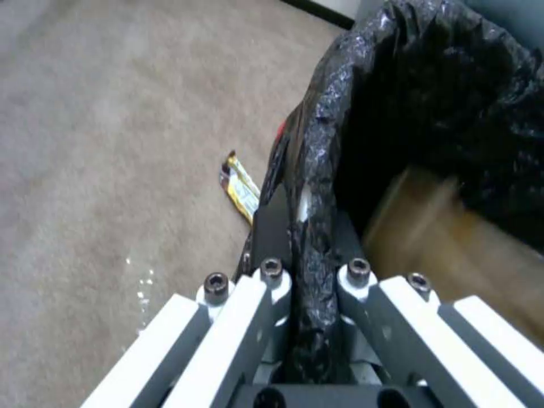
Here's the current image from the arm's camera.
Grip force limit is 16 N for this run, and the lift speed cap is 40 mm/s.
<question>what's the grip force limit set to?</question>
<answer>16 N</answer>
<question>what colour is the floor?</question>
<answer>The floor is a beige-tan colour.</answer>
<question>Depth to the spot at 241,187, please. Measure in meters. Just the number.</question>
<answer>0.556</answer>
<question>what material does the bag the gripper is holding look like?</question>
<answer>Thin, shiny plastic</answer>
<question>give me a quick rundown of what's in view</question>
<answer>A two-sided gripper has the edge of a black bag between its fingers, with the bag's dark opening on the right. A crumpled yellow wrapper lies on the carpet to the left of the bag, along with some small white specks. Something brown and blurry shows at the right, near the bag opening.</answer>
